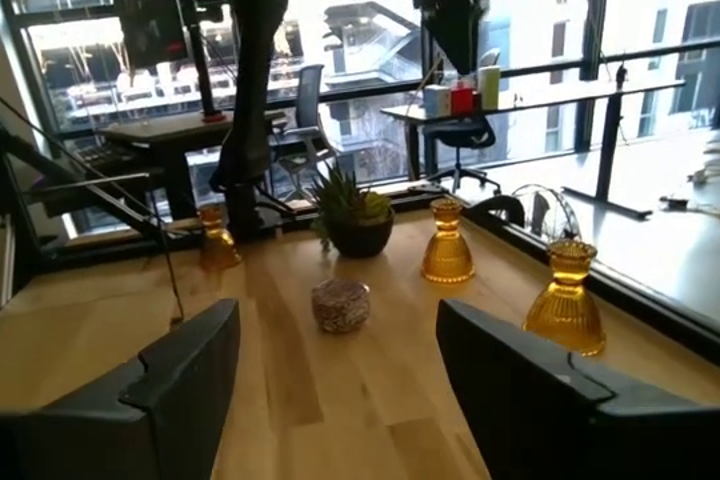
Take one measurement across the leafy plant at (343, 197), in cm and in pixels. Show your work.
True size ≈ 8.1 cm
Opposite edges: (330, 171), (355, 222)
Size in pixels = √((355 - 330)² + (222 - 171)²) = 57 px
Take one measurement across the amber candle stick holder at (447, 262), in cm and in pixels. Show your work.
True size ≈ 10.9 cm
Opposite edges: (448, 198), (448, 283)
Size in pixels = 283 - 198 = 85 px
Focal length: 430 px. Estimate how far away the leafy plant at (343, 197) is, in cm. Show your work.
Distance = focal length × true size / size in pixels = 430 × 8.1 / 57 = 61.1 cm
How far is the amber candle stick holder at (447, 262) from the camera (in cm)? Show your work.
Distance = focal length × true size / size in pixels = 430 × 10.9 / 85 = 55.1 cm
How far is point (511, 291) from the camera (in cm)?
49.4
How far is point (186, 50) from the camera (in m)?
1.243
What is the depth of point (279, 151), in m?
3.405
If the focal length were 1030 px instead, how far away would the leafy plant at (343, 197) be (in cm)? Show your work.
Distance = focal length × true size / size in pixels = 1030 × 8.1 / 57 = 146.4 cm
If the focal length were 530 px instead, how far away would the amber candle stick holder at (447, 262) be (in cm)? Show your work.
Distance = focal length × true size / size in pixels = 530 × 10.9 / 85 = 68.0 cm
